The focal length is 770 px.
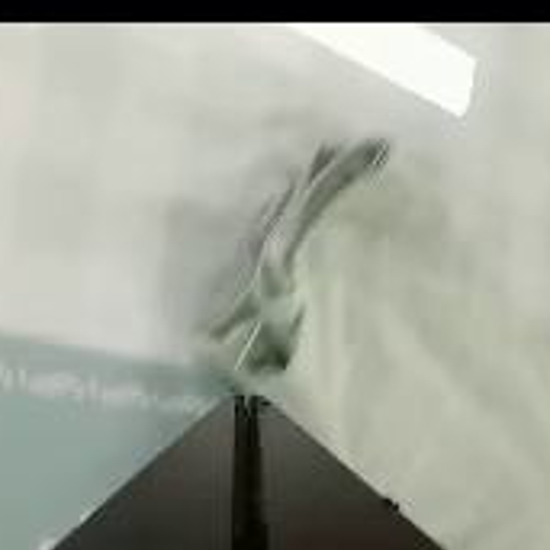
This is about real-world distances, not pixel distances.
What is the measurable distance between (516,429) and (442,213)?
163 mm

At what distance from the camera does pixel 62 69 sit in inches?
15.21

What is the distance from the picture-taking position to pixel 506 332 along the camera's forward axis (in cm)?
55.5

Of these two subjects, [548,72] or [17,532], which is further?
[548,72]

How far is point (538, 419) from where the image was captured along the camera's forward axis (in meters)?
0.564

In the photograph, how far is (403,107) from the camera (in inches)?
20.52

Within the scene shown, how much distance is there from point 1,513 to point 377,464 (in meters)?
0.227

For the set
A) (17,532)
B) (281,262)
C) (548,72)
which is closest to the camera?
(17,532)

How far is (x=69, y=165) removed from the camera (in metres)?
0.383

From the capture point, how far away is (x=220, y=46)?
44.2cm

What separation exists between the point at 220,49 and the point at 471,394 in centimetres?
27.9

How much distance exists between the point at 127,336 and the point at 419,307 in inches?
8.21

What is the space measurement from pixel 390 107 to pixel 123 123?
0.193 meters

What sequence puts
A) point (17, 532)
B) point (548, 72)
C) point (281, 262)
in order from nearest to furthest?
1. point (17, 532)
2. point (281, 262)
3. point (548, 72)

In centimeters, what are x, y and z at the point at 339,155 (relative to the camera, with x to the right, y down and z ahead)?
(4.0, -7.4, 48.3)

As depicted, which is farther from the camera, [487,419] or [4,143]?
[487,419]

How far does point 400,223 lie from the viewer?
50.9 centimetres

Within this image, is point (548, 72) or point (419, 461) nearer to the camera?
point (419, 461)

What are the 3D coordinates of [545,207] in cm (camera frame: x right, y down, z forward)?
(20.7, -5.2, 59.7)

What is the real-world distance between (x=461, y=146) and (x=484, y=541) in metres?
0.273

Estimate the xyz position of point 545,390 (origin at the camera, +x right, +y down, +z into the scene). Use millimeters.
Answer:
(200, 86, 571)

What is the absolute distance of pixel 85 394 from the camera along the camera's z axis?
37.4 centimetres

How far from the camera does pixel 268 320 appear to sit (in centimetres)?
44.0
